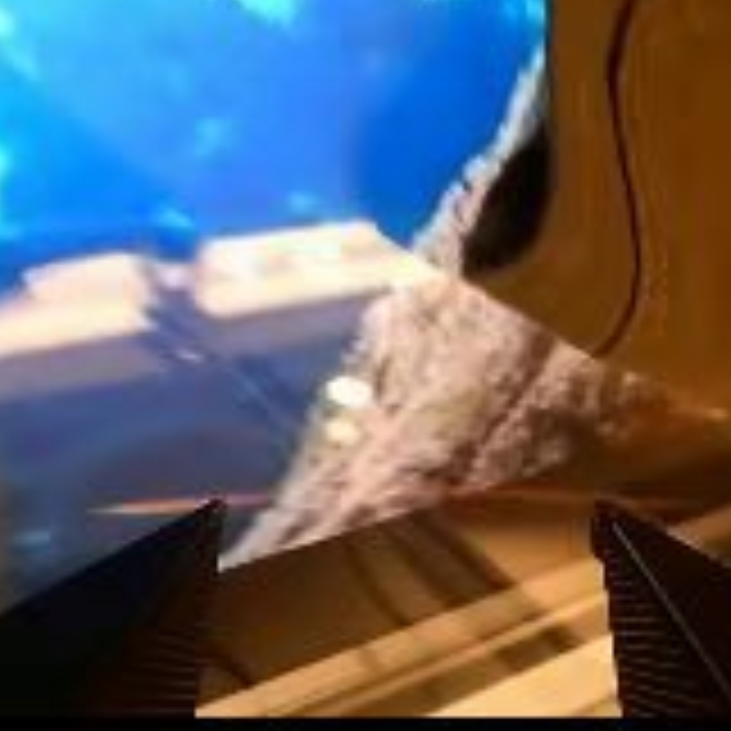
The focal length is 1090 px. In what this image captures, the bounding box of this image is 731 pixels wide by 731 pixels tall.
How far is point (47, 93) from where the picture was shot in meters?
0.190

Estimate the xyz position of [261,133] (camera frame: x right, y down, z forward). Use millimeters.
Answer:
(-21, -46, 216)

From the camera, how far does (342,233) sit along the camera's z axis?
0.236 meters

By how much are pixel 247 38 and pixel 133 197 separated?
37 millimetres

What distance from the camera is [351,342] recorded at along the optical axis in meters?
0.250

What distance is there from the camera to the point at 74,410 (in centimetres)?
21.8

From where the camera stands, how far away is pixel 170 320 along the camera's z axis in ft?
0.728

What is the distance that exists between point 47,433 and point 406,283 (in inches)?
3.39

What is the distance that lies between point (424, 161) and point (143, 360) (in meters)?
0.075

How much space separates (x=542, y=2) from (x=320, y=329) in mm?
87

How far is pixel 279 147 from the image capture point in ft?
0.718

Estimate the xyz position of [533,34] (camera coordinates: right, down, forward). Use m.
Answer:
(0.037, -0.074, 0.241)

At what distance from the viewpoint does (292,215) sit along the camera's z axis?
0.227 m

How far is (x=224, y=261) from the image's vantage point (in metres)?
0.223

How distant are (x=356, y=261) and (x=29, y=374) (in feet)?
0.242

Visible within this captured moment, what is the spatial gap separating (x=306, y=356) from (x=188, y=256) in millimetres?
39

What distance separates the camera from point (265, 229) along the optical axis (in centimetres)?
22.5

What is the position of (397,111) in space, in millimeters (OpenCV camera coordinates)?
(7, -54, 230)
